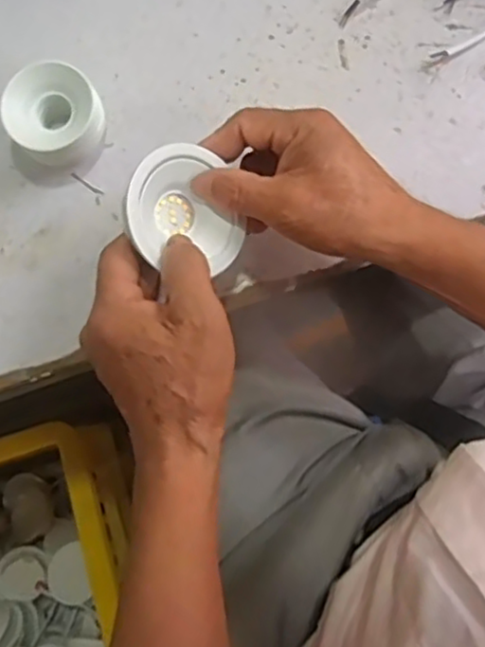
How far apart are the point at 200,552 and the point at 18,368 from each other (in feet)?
0.537

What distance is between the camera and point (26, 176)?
0.431 meters

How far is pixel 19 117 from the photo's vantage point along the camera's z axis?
38.6 centimetres

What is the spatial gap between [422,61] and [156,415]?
0.969ft

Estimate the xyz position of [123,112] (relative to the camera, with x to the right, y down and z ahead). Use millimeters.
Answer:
(-80, -143, 437)

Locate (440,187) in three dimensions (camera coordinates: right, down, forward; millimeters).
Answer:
(129, -91, 438)

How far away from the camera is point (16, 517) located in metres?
1.043

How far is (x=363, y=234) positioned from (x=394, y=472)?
178 mm

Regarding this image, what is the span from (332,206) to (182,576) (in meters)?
0.182

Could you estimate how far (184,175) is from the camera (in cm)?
36.0

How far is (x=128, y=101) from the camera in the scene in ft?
1.438

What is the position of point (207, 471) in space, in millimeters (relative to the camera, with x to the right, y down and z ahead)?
(-16, 64, 333)

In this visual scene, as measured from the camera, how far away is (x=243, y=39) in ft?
1.451

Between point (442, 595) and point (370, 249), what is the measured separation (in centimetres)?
15.1

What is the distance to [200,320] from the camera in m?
0.321

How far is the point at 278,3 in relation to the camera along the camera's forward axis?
446mm

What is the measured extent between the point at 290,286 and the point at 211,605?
0.588ft

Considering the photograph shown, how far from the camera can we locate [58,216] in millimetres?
430
